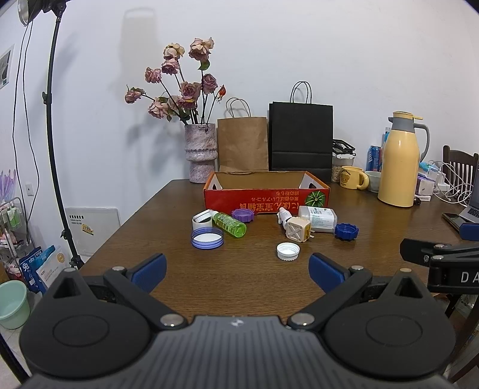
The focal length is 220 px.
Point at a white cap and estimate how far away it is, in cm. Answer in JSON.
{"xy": [288, 250], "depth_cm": 38.1}
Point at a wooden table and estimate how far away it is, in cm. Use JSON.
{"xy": [239, 287], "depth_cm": 31.6}
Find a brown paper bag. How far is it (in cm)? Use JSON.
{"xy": [242, 144], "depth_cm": 89.0}
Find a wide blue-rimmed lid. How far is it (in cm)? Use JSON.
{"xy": [207, 237], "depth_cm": 44.9}
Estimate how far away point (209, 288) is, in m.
0.31
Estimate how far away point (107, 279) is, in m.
0.08
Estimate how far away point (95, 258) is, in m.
0.37
